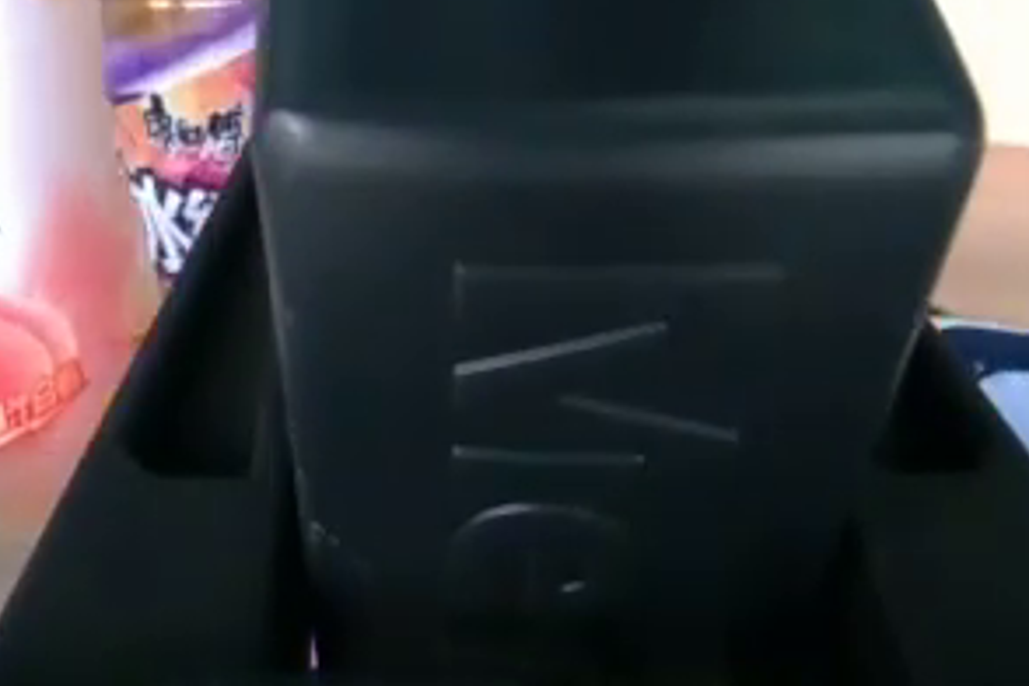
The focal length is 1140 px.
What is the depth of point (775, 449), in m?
0.064
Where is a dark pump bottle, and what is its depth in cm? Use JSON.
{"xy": [621, 162], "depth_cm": 5.2}
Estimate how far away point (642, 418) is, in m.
0.063
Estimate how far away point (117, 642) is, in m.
0.067
